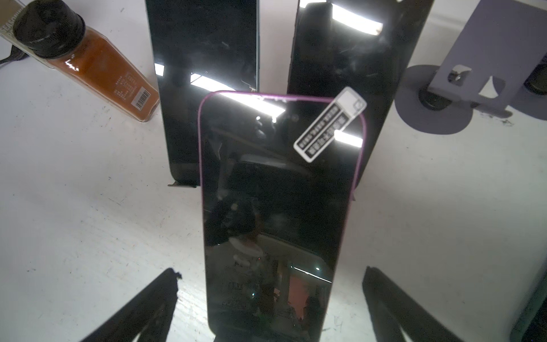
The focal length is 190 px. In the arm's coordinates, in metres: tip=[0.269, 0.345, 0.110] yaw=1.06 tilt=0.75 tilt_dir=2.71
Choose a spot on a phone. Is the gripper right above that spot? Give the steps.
Phone: at (276, 196)
Going straight down, the gripper lands at: (271, 274)
Gap right in the image ≈ 0.004 m
Gap up in the image ≈ 0.036 m
Image right, in the arm's axes = (cos(yaw), sin(yaw)) = (cos(1.06), sin(1.06)) = (0.489, 0.872)
Image up, in the arm's axes = (-sin(yaw), cos(yaw)) = (-0.872, 0.489)
Move = gap right × image right + gap up × image up = 0.004 × (0.489, 0.872) + 0.036 × (-0.872, 0.489) = (-0.029, 0.021) m
Goal = tip + move = (0.269, 0.345) + (-0.029, 0.021) = (0.240, 0.366) m
Length of the move = √((-0.029)² + 0.021²) = 0.036 m
Lined up (within 0.02 m)? 0.036 ≥ 0.02, so no
